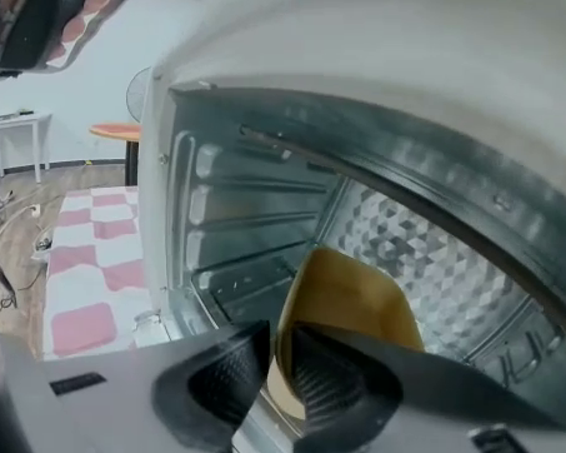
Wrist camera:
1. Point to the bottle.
I don't see a bottle.
2. From the viewpoint of this shot, is the surface at (185, 288) under 40 cm away?
Yes.
